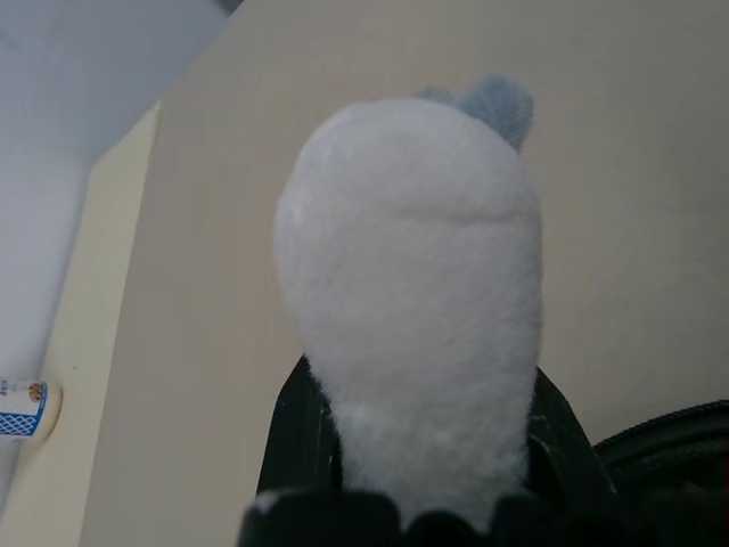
Q: Compare the depth of point 437,217 and point 67,353. Which is farther?
A: Point 67,353 is further away.
Q: is the camera less than 70 mm away from point 661,473
True or false?
A: false
Q: Taking 100 mm as the threshold, is point 435,187 beyond it from the camera? True or false?
A: false
